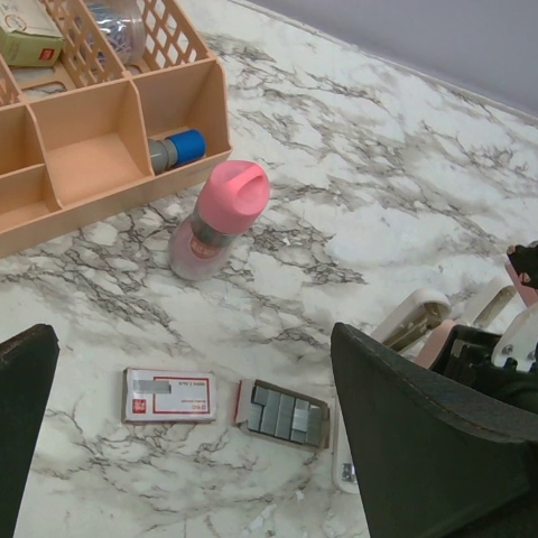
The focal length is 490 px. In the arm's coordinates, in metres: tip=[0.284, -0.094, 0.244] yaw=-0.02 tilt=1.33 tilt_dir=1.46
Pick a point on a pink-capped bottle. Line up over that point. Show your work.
Pink-capped bottle: at (237, 191)
Spot straight below the gripper: (97, 433)
Offset right in the picture ≈ 0.056 m
Offset up in the picture ≈ 0.129 m
Picture right, in the arm's axes = (cos(yaw), sin(yaw)) = (cos(-0.02), sin(-0.02)) = (1.000, -0.020)
Picture up, in the arm's axes = (-sin(yaw), cos(yaw)) = (0.020, 1.000)
Move = offset right × picture right + offset up × picture up = 0.056 × (1.000, -0.020) + 0.129 × (0.020, 1.000) = (0.059, 0.128) m
New position = tip + move = (0.284, -0.094) + (0.059, 0.128) = (0.343, 0.034) m
Length of the move = √(0.059² + 0.128²) = 0.141 m
Lined up to begin with (within 0.02 m)? 0.141 ≥ 0.02, so no
